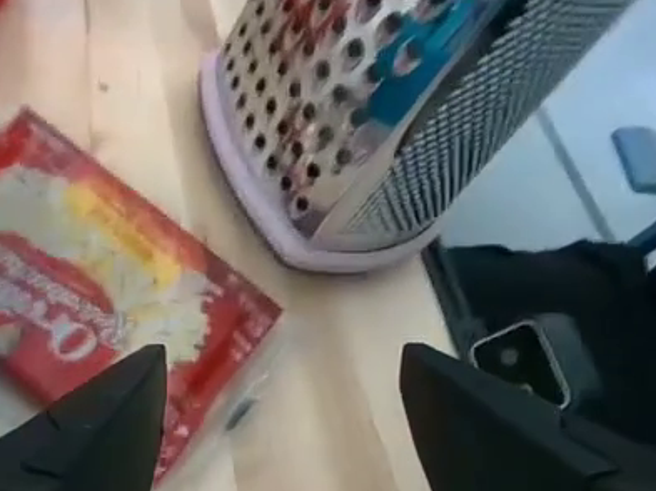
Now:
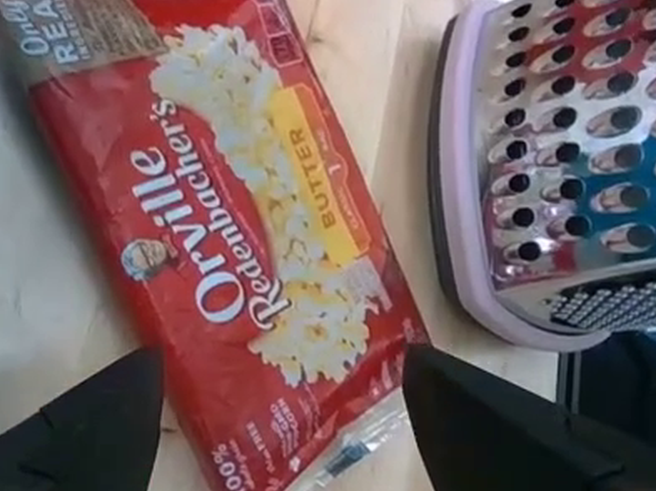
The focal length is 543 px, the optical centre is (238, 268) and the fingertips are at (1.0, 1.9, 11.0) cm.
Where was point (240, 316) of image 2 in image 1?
[96, 348]
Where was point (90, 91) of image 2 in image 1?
out of view
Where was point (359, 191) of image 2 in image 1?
[166, 225]
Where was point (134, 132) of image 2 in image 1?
out of view
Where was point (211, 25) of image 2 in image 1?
out of view
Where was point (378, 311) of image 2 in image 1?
[212, 299]
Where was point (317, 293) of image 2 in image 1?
[156, 307]
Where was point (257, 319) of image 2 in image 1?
[112, 344]
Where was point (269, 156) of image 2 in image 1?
[79, 234]
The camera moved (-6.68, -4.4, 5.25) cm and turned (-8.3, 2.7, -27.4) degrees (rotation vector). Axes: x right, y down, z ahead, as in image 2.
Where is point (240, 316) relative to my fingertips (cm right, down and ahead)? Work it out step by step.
Match in image 1: (96, 348)
Lens distortion: small
With the camera's turn undone = (96, 348) rotated by (8.3, -2.7, 27.4) degrees = (67, 191)
Disparity in x = 67 - 240 = -173 px
Pixels from centre = 67 - 238 = -171 px
Depth = (focal length · move right - pixels from centre · move ahead) / disparity = (543 · (-6.68) - (-171) · 5.25) / (-173) = (-3627.24 - (-897.75)) / (-173) = -2729.49 / (-173) = 15.8 cm
Right of the camera = (x - centre x) · depth / focal length = (240 - 238) · 15.8 / 543 = 0.1 cm
Down from the camera = (y - centre y) · depth / focal length = (316 - 268) · 15.8 / 543 = 1.4 cm
Offset = (right, down, depth) - fingertips = (0.1, 1.4, 15.8) - (1.0, 1.9, 11.0) = (-0.9, -0.5, 4.8) cm
Would the fingertips close on that exact spot? no
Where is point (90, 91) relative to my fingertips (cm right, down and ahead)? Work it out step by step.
Match in image 1: out of view, so can't triangulate
Estimated depth ≈ 13.7 cm
Right of the camera = (x - centre x) · depth / focal length = (90 - 238) · 13.7 / 543 = -3.7 cm
Down from the camera = (y - centre y) · depth / focal length = (91 - 268) · 13.7 / 543 = -4.5 cm
Offset = (right, down, depth) - fingertips = (-3.7, -4.5, 13.7) - (1.0, 1.9, 11.0) = (-4.7, -6.4, 2.7) cm
Would the fingertips close on that exact spot? no
